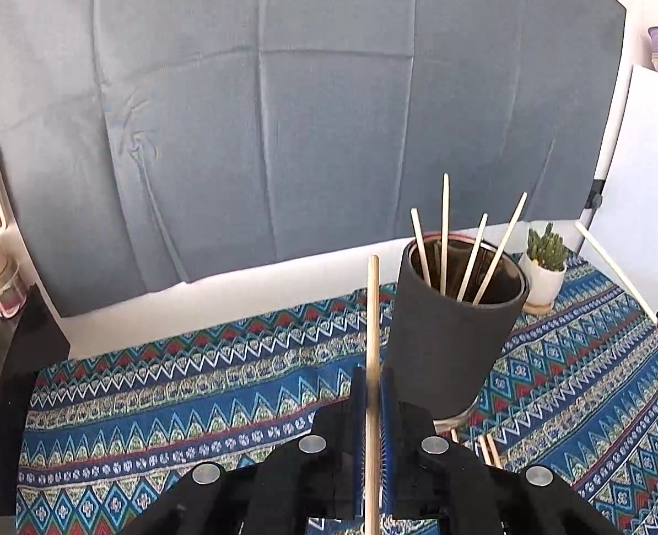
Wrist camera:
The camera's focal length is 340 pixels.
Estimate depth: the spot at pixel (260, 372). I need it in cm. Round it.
The camera is 36 cm from the spot at pixel (260, 372).
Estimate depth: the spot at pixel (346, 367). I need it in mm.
Estimated at 368 mm.
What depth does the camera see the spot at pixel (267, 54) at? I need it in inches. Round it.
14 in from the camera.
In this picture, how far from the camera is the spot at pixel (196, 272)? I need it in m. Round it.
Around 0.48 m.
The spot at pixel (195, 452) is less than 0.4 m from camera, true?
yes
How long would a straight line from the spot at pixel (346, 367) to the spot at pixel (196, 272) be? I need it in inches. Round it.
Looks like 10 in.
